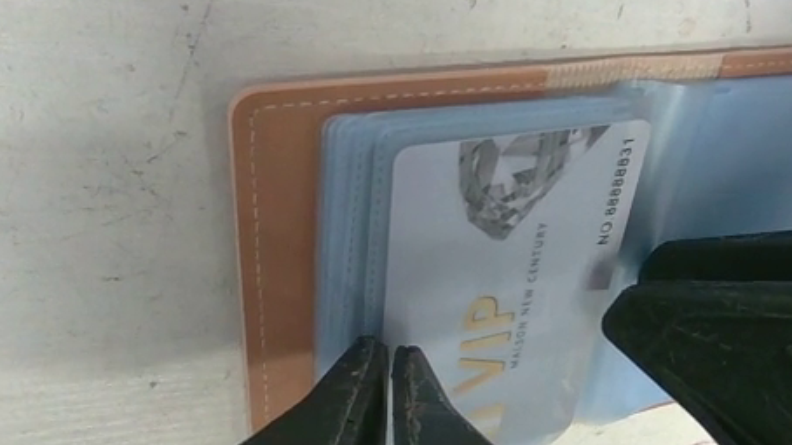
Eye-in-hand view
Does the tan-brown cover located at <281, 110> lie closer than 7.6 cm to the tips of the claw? Yes.
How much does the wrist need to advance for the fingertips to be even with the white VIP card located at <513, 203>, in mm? 21 mm in the pointing direction.
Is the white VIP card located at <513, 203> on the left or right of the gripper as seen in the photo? Going by the photo, right.
